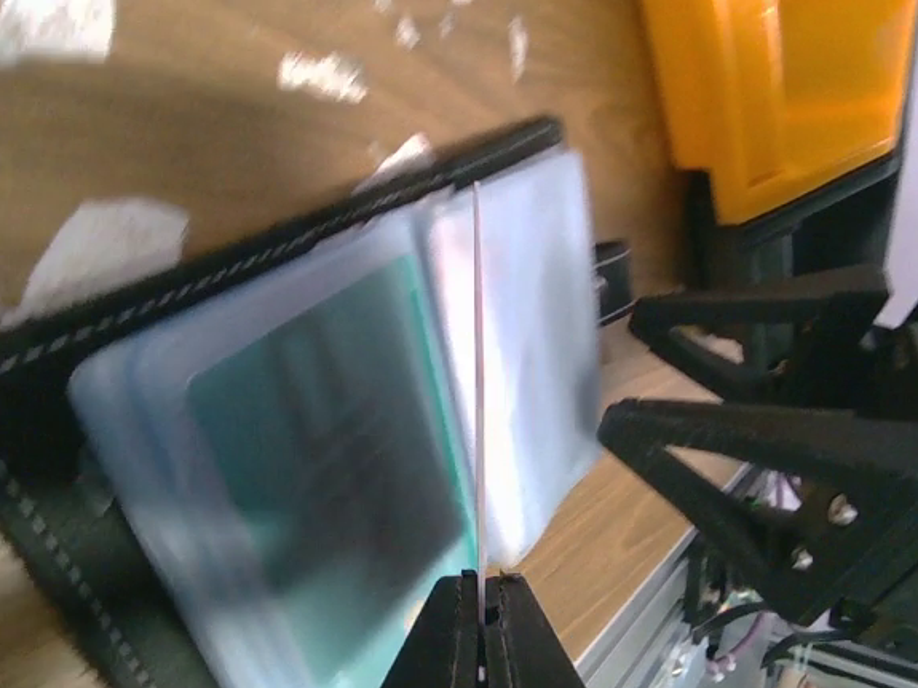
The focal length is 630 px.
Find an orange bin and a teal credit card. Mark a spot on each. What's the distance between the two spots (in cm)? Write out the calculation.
Orange bin: at (819, 80), depth ≈ 25.9 cm
Teal credit card: at (329, 427), depth ≈ 10.6 cm
Difference in the image plane ≈ 21.6 cm
Depth difference = 25.9 - 10.6 = 15.3 cm
Distance = √(difference in the image plane² + depth difference²) = √(21.6² + 15.3²) = 26.5 cm
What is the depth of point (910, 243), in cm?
60.1
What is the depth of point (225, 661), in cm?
9.6
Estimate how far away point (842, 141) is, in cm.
23.9
